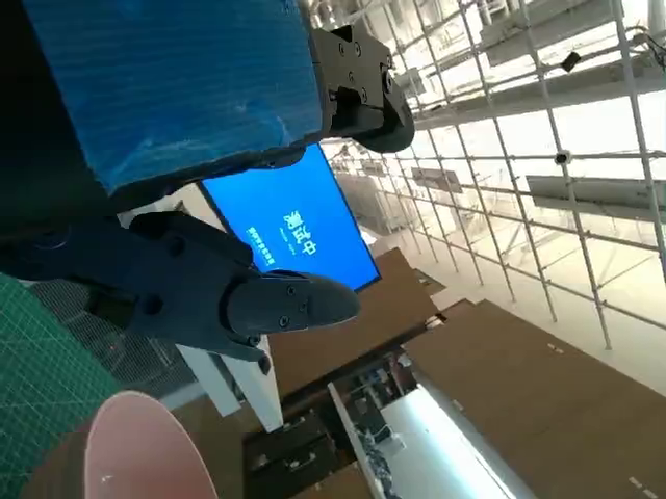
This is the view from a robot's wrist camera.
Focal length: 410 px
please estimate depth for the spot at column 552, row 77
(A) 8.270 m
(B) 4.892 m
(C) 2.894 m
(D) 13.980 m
C
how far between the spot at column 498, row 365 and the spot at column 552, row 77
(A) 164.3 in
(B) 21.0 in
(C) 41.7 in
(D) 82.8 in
D
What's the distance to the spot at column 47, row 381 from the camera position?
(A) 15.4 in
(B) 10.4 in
A
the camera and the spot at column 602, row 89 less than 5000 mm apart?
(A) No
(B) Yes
B
